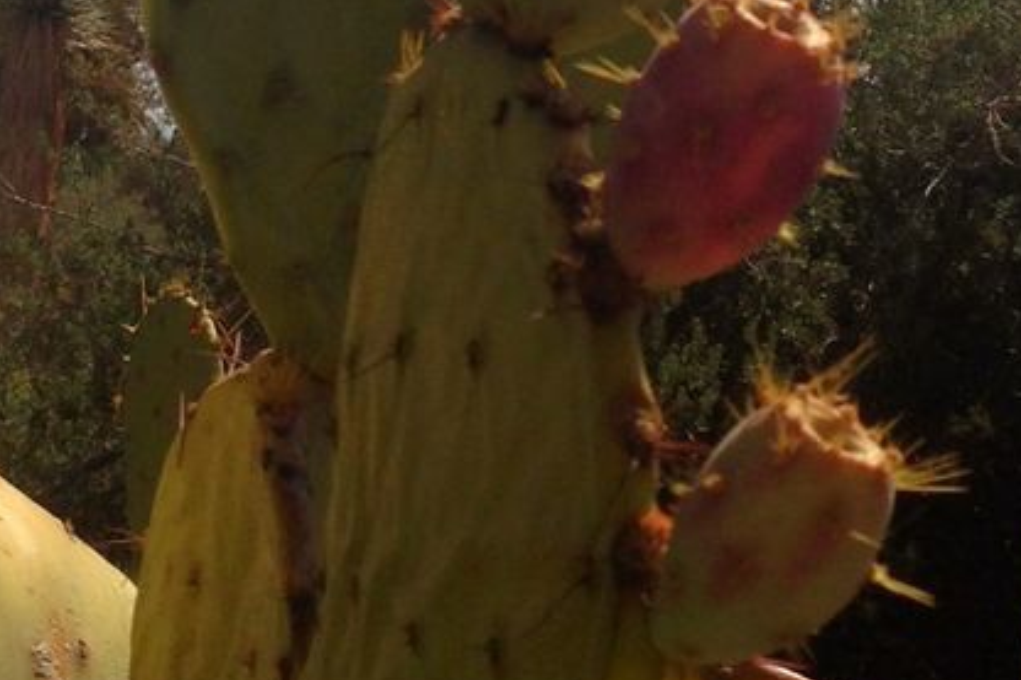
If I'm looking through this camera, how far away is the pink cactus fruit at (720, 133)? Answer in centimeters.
76 centimeters
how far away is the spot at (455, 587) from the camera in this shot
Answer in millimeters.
822 millimeters
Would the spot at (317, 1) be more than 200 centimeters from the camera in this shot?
Nope
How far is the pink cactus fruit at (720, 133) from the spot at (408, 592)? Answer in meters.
0.14 meters
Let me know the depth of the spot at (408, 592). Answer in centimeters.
83 centimeters
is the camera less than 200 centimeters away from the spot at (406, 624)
Yep
